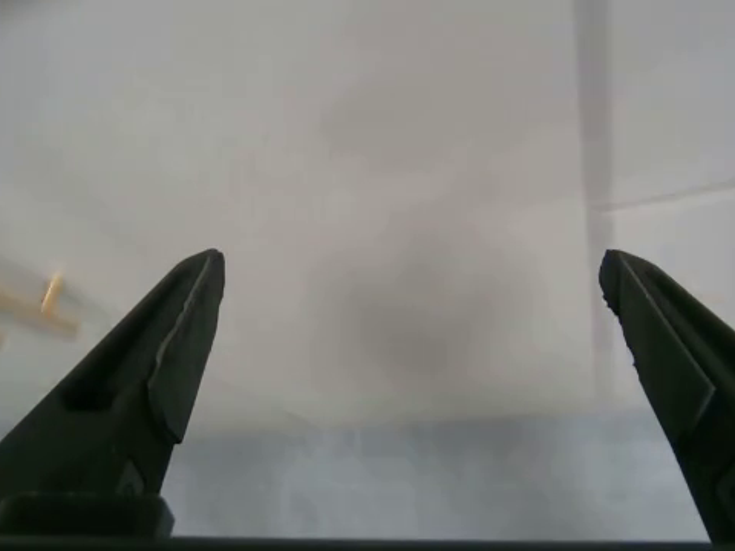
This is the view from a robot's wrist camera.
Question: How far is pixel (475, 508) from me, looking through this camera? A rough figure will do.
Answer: About 26 inches

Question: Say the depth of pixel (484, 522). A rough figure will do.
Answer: About 26 inches

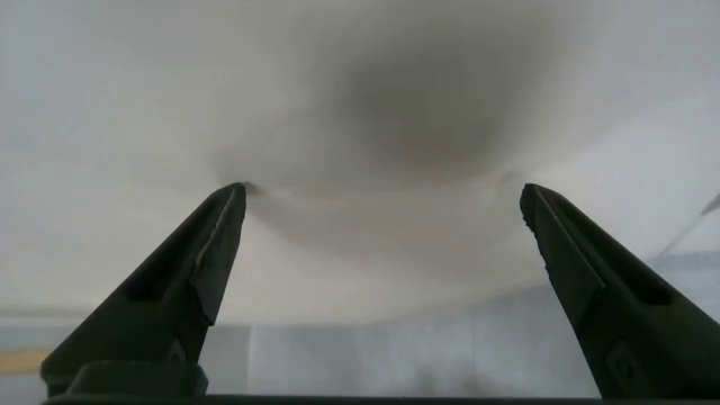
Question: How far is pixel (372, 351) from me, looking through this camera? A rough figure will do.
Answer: About 27 inches

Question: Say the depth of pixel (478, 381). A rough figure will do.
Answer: About 23 inches

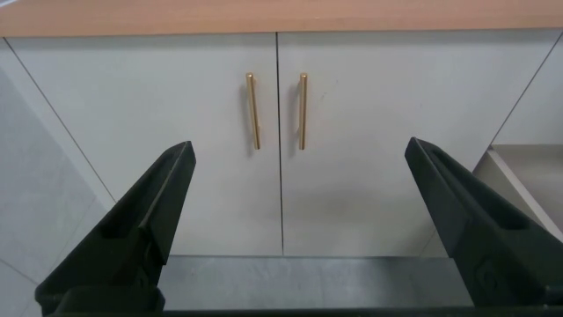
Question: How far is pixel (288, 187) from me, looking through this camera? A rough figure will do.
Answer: About 22 inches

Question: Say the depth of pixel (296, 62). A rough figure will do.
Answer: About 15 inches

